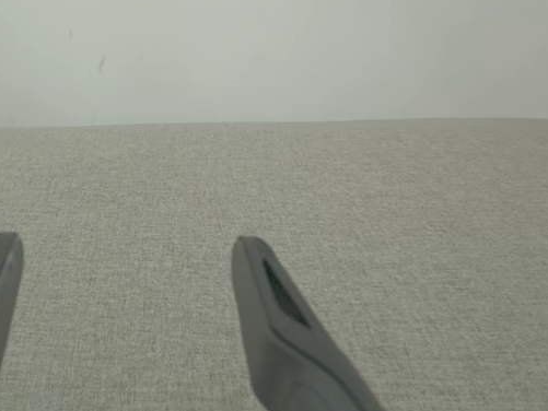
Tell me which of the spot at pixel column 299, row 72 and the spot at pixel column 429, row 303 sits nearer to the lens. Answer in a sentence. That would be the spot at pixel column 429, row 303.
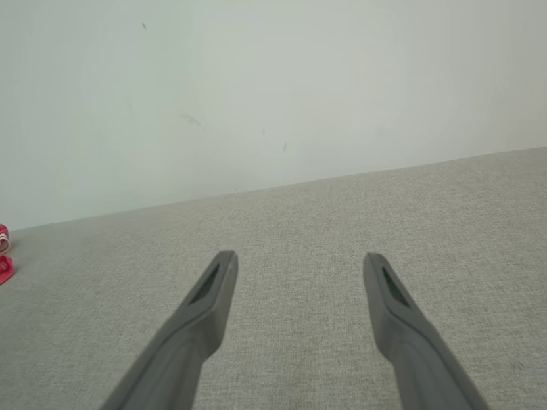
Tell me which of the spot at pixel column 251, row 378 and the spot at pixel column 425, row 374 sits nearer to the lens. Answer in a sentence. That would be the spot at pixel column 425, row 374.
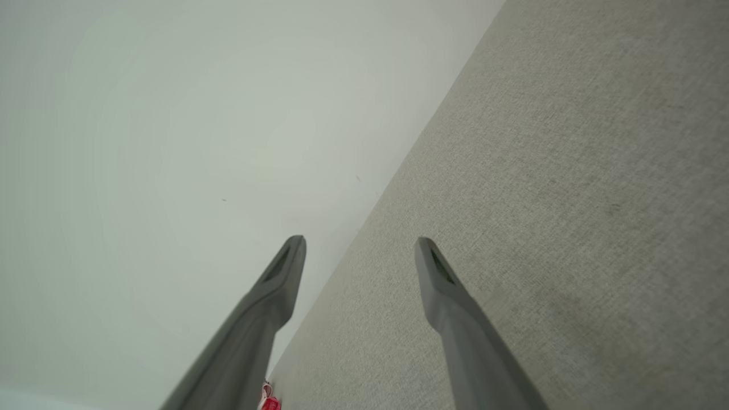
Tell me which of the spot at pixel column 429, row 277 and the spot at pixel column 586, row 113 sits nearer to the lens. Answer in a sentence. That would be the spot at pixel column 429, row 277.
